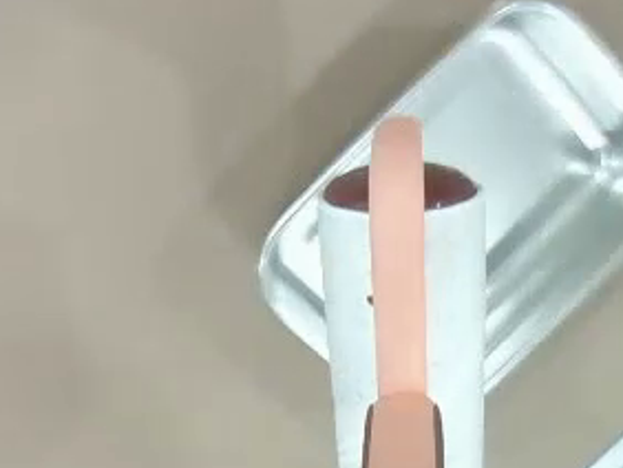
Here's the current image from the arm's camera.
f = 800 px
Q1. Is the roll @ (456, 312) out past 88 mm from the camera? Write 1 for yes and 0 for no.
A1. 1

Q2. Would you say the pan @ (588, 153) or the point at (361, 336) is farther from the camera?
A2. the pan @ (588, 153)

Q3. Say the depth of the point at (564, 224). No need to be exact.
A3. about 404 mm

